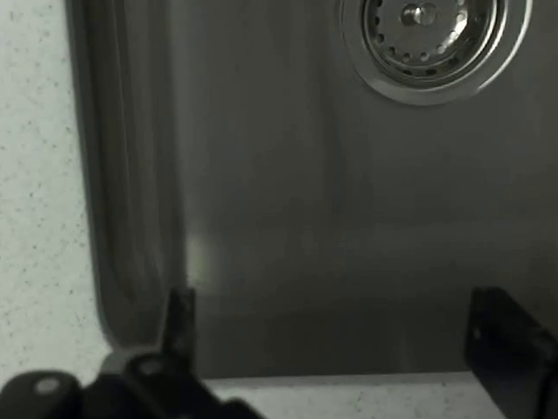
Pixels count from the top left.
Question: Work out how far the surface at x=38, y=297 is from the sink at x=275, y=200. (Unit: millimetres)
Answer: 198

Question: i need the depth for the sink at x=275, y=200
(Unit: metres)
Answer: 0.436

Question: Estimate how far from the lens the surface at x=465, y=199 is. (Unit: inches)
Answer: 17.7

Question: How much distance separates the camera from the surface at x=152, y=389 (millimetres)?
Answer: 110

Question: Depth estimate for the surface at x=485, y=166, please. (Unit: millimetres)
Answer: 445

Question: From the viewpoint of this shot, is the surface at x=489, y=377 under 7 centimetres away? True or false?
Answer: False.

